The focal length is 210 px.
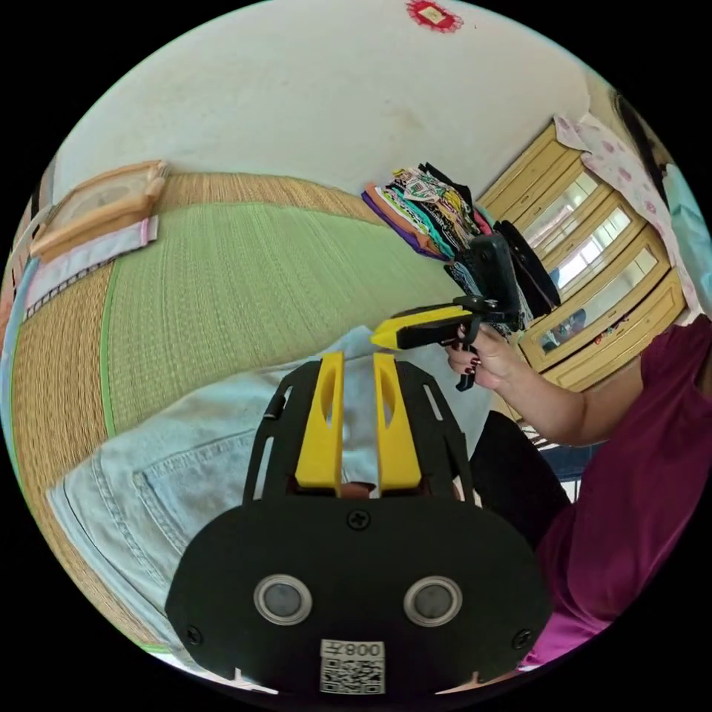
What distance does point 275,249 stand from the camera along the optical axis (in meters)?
0.45

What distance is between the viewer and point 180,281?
0.28 metres

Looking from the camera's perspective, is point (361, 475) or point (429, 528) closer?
point (429, 528)

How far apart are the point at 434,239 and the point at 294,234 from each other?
28.54 inches

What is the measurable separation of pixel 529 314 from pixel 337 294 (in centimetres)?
99.7

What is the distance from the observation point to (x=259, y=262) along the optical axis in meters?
0.40

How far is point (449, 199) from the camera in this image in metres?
0.74

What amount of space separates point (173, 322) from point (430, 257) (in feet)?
3.81

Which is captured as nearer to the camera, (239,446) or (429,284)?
(239,446)

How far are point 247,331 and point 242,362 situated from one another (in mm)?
60

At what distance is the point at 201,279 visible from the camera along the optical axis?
30.7 centimetres

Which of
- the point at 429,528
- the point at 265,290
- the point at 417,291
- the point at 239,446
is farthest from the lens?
the point at 417,291

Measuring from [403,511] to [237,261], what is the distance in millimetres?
495

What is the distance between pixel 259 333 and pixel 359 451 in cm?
24.7

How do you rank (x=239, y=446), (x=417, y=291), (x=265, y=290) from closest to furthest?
1. (x=239, y=446)
2. (x=265, y=290)
3. (x=417, y=291)

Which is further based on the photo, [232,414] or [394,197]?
[394,197]

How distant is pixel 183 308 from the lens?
26.8 cm

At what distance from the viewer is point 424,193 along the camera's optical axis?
79.4 centimetres

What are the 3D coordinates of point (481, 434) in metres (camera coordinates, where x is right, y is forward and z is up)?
(0.336, 0.493, -0.196)

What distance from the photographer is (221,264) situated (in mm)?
347

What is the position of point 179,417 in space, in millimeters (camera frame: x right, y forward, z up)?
(-182, 160, -56)

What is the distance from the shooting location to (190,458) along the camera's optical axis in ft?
0.51

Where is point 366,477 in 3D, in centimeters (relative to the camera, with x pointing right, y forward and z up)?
(1.0, 26.8, -16.0)
